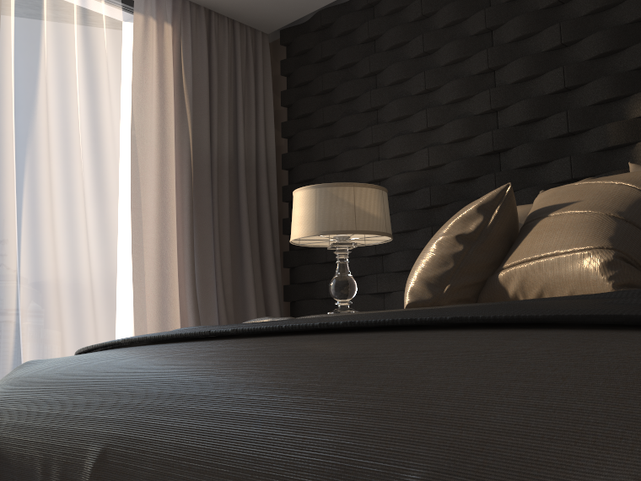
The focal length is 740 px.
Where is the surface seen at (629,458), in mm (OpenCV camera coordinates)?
(248, 177, 580)

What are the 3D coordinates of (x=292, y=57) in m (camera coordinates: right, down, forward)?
(-0.17, -1.12, 4.59)

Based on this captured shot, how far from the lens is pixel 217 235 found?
422cm

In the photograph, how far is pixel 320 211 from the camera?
3.20 m

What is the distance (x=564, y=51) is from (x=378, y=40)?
1.22m

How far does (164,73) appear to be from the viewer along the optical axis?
4.11 metres

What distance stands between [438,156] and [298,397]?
2.81 meters

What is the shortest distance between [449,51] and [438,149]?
48 centimetres

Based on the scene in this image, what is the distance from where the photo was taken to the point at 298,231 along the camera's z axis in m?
3.27

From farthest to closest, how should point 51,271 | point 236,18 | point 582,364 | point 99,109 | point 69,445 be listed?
point 236,18, point 99,109, point 51,271, point 69,445, point 582,364

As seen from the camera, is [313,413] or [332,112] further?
[332,112]

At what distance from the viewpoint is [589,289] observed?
1.76 m

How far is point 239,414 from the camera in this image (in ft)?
3.21

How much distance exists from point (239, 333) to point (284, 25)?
3513 mm

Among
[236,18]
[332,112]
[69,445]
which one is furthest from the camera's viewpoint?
[236,18]

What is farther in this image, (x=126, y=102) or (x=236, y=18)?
(x=236, y=18)

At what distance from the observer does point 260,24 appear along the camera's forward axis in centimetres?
462

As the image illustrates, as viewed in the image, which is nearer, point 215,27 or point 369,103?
point 369,103

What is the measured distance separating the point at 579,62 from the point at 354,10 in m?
1.58

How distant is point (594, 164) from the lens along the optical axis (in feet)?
9.65

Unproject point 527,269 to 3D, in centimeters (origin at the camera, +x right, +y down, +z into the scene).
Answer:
(55, 8, 192)

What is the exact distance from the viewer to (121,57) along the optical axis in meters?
3.98

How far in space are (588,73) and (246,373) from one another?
2.44 meters
